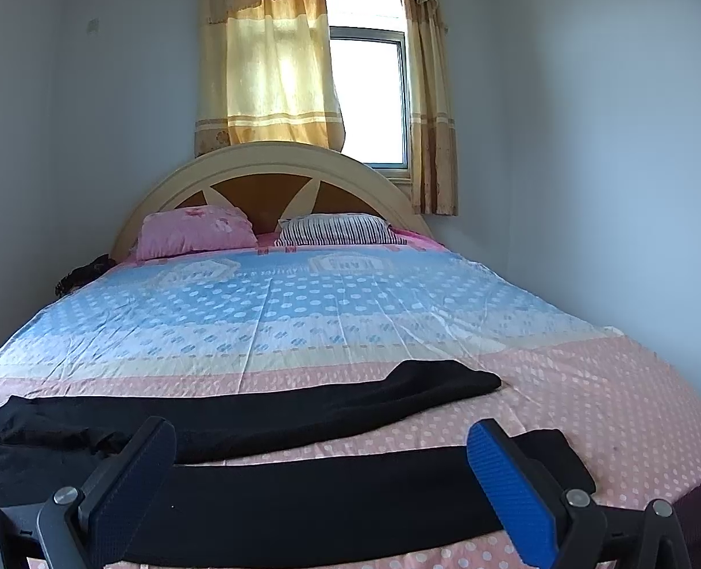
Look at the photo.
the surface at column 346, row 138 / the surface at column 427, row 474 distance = 202 cm
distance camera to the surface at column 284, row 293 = 100 cm
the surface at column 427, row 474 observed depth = 34 cm
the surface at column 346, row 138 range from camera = 203 cm
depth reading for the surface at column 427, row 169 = 202 cm
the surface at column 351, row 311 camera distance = 86 cm
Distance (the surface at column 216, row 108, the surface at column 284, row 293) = 144 cm
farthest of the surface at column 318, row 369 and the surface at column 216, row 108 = The surface at column 216, row 108
